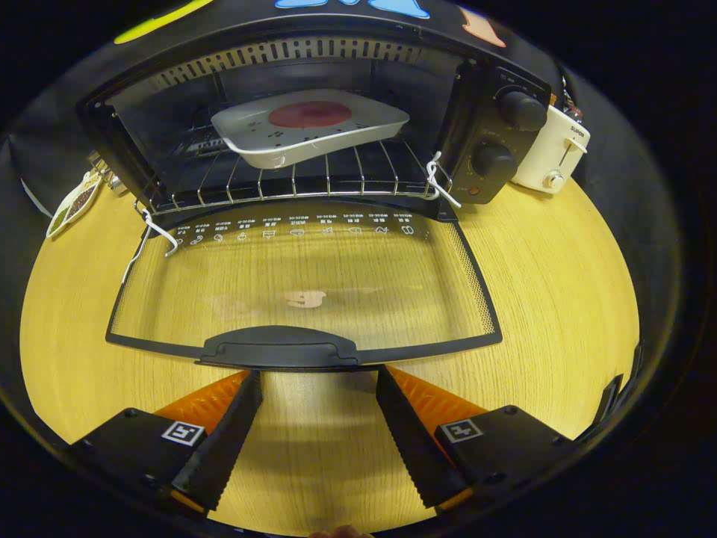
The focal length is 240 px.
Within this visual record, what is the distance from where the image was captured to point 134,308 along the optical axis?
139 millimetres

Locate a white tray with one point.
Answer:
(286, 146)

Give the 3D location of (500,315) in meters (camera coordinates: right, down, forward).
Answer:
(0.118, 0.042, 0.168)

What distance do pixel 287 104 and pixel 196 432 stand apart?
0.329 meters

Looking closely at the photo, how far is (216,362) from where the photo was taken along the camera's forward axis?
0.420 ft

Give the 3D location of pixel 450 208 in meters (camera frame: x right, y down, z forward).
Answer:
(0.090, -0.066, 0.214)

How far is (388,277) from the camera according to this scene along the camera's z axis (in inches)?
7.02

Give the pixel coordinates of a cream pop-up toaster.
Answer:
(553, 149)

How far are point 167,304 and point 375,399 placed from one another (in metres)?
0.180

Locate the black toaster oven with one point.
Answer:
(495,127)

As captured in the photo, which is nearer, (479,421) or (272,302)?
(479,421)

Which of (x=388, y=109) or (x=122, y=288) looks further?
(x=388, y=109)

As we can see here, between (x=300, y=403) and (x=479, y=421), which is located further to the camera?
(x=300, y=403)

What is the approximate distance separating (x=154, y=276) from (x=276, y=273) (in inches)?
4.79

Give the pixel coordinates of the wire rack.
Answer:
(286, 183)

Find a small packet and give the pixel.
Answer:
(75, 202)

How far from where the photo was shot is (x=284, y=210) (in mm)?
212

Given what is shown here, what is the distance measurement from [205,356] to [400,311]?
141 millimetres

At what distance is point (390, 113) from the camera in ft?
0.618

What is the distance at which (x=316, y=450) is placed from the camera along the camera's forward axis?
0.110 meters

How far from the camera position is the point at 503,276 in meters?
0.189

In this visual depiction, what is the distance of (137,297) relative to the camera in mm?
145
